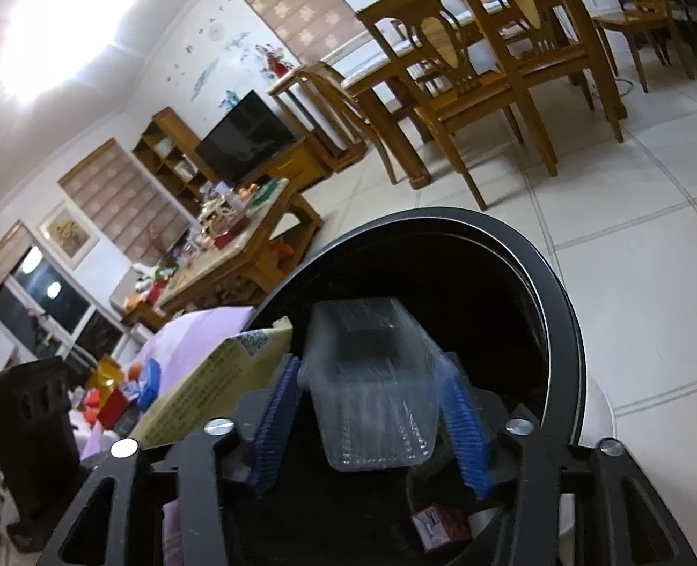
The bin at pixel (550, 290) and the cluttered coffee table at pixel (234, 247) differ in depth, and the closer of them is the bin.
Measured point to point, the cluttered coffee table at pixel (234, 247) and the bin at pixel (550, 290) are 186 centimeters apart.
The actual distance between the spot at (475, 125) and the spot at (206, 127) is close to 328 centimeters.
